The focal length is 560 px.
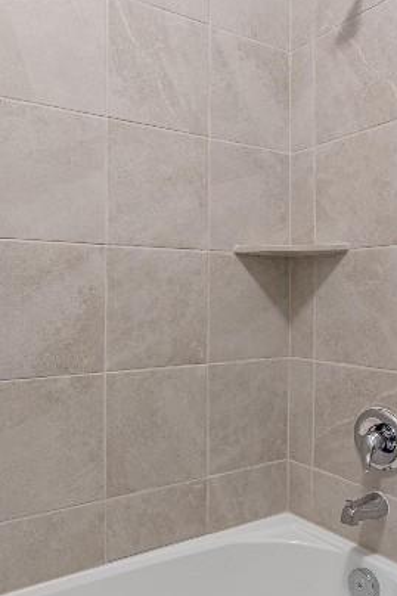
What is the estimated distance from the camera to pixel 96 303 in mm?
1313

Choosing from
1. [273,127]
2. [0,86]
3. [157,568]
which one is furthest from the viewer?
[273,127]

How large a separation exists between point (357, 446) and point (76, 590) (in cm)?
77

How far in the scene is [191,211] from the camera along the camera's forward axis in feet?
4.84

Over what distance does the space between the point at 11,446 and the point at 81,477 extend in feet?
0.64

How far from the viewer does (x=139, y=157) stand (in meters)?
1.38

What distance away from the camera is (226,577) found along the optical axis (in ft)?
4.89

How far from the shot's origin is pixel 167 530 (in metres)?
1.45

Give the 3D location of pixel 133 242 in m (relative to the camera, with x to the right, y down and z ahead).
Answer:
(-0.16, -0.14, 1.37)

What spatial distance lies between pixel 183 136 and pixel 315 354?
2.33 ft

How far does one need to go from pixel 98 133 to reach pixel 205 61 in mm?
401

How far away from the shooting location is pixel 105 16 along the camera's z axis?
132 cm

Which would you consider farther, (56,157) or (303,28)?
(303,28)

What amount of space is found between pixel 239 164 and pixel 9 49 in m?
0.67

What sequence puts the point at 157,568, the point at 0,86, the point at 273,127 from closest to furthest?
the point at 0,86 → the point at 157,568 → the point at 273,127

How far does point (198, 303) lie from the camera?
4.90 ft

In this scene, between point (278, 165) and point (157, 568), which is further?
point (278, 165)

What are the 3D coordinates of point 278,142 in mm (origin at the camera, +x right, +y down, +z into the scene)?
(229, -457, 1670)

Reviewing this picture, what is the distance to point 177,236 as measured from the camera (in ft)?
4.75

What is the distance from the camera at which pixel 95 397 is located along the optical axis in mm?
1322

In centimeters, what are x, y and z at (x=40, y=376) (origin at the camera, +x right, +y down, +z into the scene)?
(-36, 18, 124)

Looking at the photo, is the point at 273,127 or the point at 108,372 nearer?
the point at 108,372

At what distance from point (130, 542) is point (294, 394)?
63 centimetres
